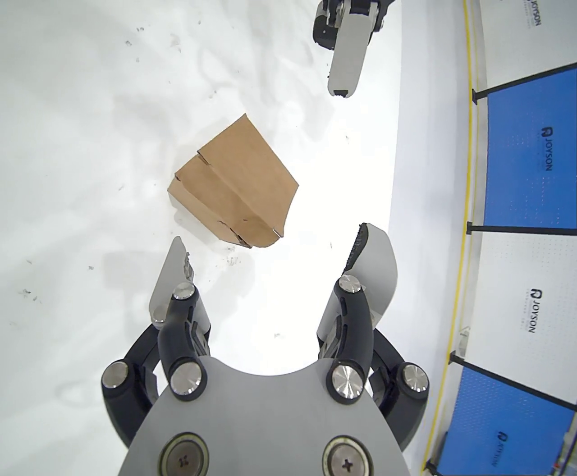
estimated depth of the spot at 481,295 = 2113 millimeters
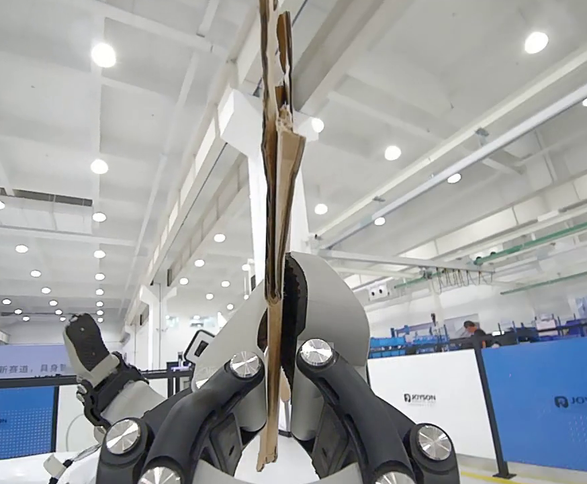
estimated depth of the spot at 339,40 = 3543 millimeters
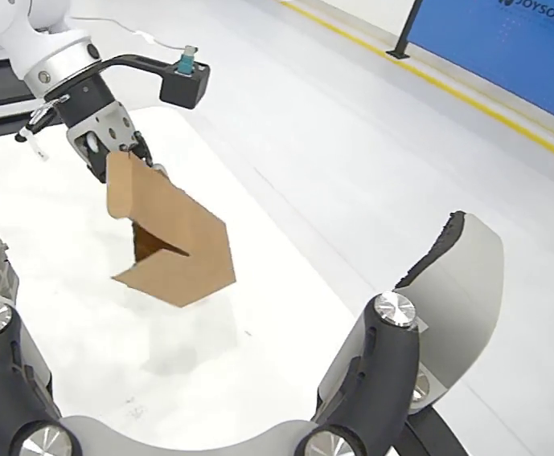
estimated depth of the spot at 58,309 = 471 millimeters
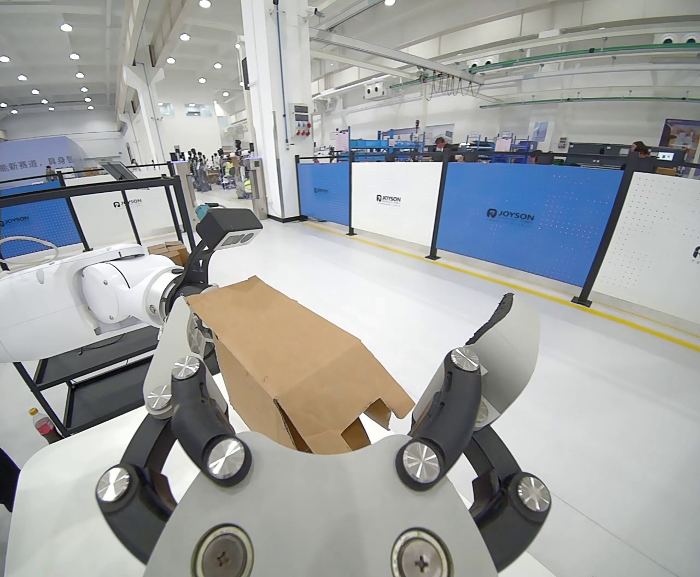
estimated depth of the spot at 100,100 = 5697 millimeters
